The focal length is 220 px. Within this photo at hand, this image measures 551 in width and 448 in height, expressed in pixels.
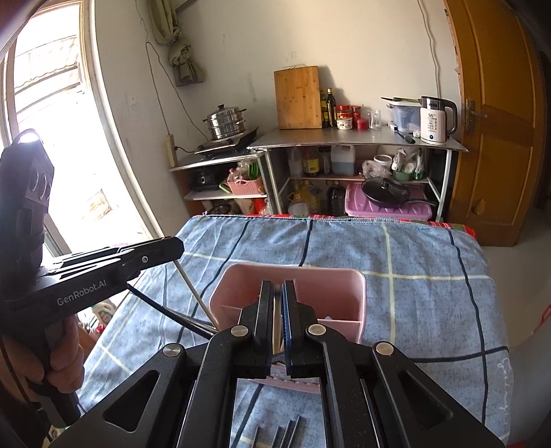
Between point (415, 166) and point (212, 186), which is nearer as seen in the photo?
point (415, 166)

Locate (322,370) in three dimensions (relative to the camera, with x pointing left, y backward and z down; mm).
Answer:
(-17, -63, 52)

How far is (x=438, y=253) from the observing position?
34.3cm

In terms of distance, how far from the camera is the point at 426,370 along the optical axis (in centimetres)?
18.7

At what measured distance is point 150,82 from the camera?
1.080 meters

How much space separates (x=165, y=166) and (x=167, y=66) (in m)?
0.813

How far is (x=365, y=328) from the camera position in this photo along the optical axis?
272 mm

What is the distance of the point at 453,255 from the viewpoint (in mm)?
325

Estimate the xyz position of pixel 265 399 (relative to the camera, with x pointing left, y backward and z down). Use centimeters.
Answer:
(1.3, -21.4, 22.8)

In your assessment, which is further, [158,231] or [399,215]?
[158,231]

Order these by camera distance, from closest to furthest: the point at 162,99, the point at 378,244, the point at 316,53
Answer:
the point at 378,244 → the point at 316,53 → the point at 162,99

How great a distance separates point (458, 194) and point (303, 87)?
1201 mm

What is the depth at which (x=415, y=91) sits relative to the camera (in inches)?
39.41

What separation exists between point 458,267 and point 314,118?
127.8cm

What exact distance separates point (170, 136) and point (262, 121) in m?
0.680

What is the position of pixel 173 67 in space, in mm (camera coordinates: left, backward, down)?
(785, -1219, -1222)

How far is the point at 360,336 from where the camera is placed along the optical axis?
0.164m

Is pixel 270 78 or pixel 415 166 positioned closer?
pixel 415 166

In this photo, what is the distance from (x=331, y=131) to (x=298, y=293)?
121.7cm

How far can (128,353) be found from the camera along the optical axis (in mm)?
286

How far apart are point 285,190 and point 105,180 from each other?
3.241m

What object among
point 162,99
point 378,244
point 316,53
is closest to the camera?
point 378,244

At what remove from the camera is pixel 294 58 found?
3.813 feet
